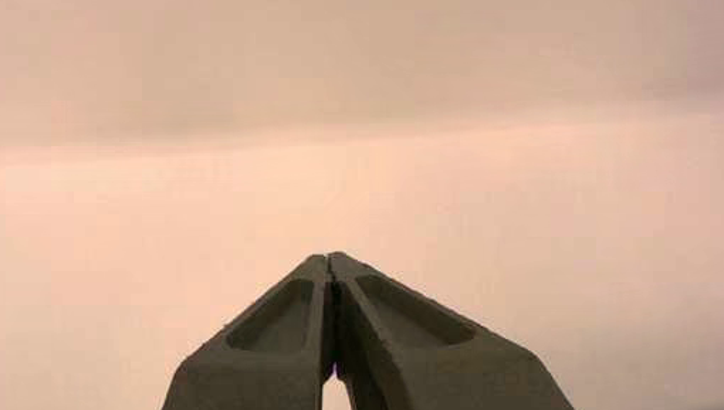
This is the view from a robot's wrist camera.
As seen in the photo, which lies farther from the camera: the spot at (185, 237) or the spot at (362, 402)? the spot at (185, 237)
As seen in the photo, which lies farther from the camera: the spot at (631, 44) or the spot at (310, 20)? the spot at (631, 44)
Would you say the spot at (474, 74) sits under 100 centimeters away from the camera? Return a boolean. true
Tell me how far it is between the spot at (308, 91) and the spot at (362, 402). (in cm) approximately 51.5 centimeters
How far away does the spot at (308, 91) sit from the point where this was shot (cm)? approximately 60.5 centimeters
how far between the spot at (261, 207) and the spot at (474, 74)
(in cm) approximately 25.6 centimeters
